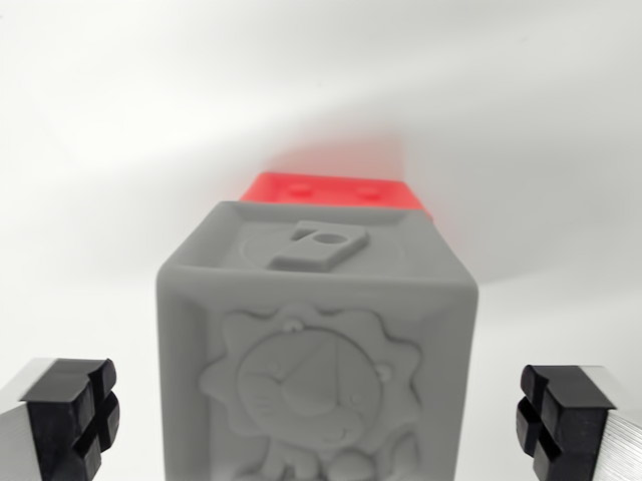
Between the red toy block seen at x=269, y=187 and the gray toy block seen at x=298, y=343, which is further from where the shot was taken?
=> the red toy block
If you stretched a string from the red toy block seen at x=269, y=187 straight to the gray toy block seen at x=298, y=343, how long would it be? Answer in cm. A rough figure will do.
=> around 9 centimetres
